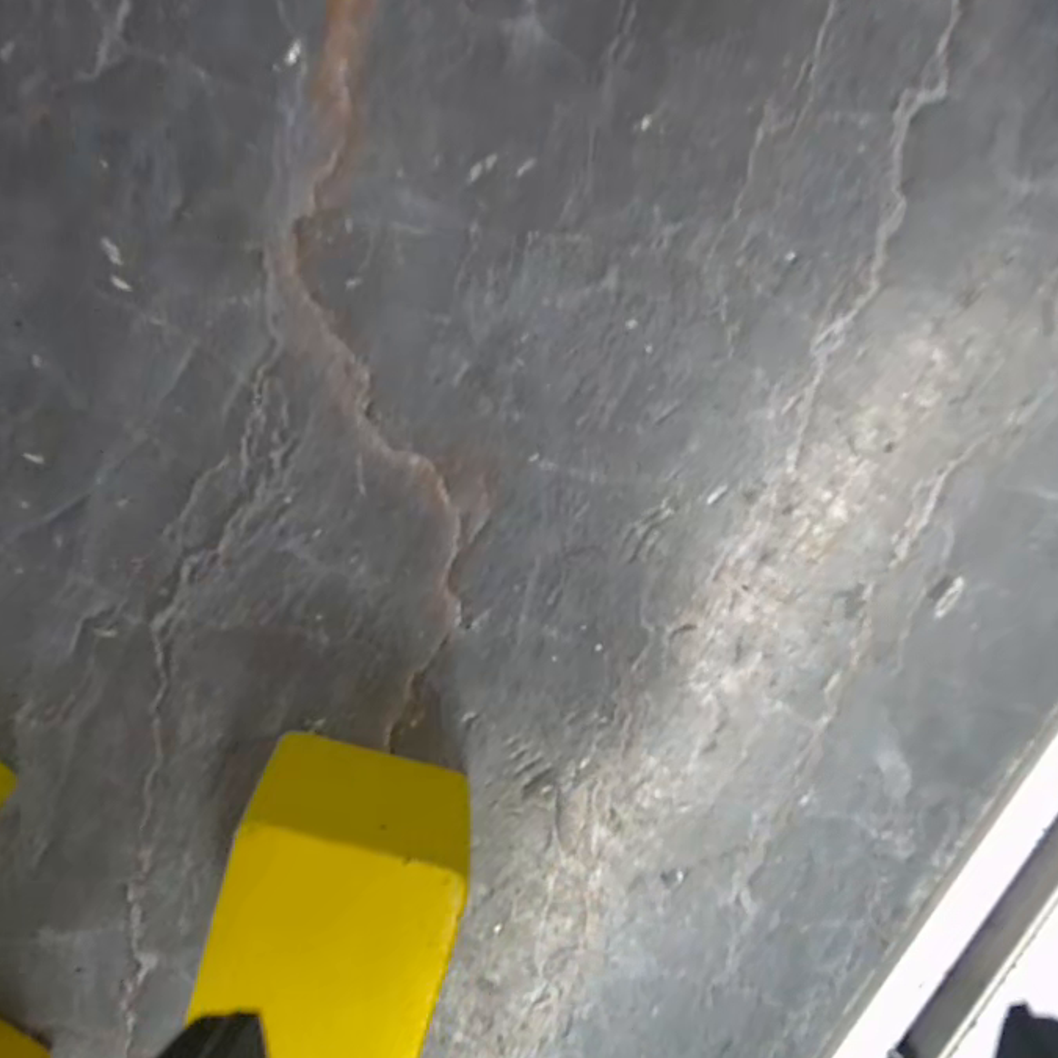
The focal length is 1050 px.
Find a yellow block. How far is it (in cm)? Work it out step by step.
Pixel: (345, 864)
Endpoints: (224, 883), (452, 945)
Span in pixels = sqrt((452 - 224)^2 + (945 - 883)^2) = 236 px
Physical span: about 2.9 cm
Distance = focal length * physical span / span in pixels = 1050 * 2.9 / 236 = 12.9 cm
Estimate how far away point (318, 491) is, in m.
0.15
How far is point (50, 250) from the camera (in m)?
0.14
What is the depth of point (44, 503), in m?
0.14
